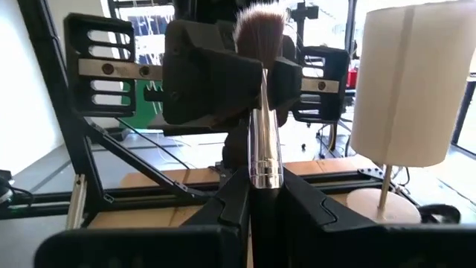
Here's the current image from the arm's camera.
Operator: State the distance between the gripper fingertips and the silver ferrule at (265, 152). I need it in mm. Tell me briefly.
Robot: The distance from the fingertips to the silver ferrule at (265, 152) is 23 millimeters.
